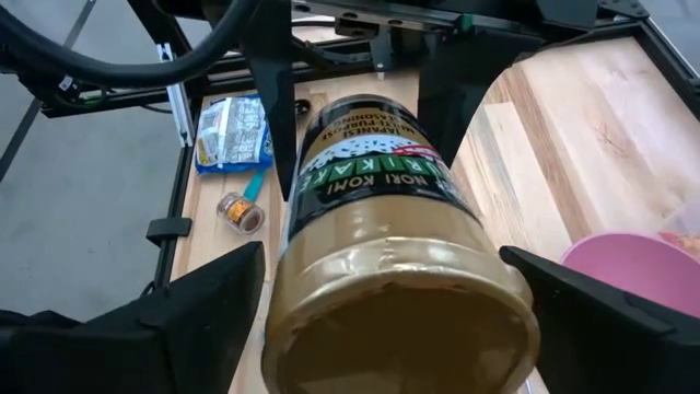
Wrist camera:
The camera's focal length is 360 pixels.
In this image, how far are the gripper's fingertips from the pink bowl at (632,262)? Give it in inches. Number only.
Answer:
14.7
